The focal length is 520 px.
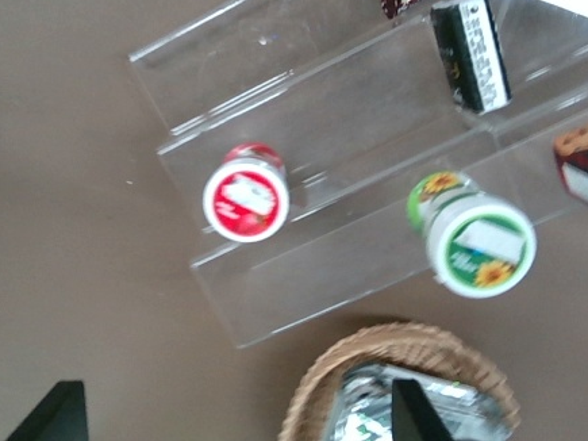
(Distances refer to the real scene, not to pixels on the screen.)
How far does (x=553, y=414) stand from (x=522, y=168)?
0.381 m

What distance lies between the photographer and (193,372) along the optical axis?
1.911 ft

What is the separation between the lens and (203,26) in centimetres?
46.5

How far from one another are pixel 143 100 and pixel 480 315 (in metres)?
0.410

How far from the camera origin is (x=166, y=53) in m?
0.472

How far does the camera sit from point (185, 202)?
20.43 inches

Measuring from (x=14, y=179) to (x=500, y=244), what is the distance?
1.491ft

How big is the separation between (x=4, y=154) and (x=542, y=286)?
564 mm

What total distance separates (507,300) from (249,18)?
0.388 m

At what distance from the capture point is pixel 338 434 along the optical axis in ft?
1.710

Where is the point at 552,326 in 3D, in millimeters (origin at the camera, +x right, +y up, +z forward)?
(276, -113, 569)

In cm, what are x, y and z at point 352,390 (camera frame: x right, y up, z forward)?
(5.4, -16.0, 49.8)

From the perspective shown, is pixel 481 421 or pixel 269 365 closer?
pixel 481 421

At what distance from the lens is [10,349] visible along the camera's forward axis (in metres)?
0.571

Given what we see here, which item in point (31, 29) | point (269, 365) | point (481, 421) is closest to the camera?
point (31, 29)

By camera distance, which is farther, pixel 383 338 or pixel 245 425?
pixel 245 425

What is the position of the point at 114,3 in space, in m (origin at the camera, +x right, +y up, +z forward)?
(-0.163, 0.197, 0.457)

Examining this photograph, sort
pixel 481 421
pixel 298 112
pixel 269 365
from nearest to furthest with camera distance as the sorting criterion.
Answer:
1. pixel 298 112
2. pixel 481 421
3. pixel 269 365

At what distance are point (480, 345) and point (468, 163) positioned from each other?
0.290m

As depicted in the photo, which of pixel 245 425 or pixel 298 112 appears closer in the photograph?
pixel 298 112

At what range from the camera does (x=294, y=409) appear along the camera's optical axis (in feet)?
1.789

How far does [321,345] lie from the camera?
0.573 metres

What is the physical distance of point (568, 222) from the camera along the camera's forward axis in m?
0.531
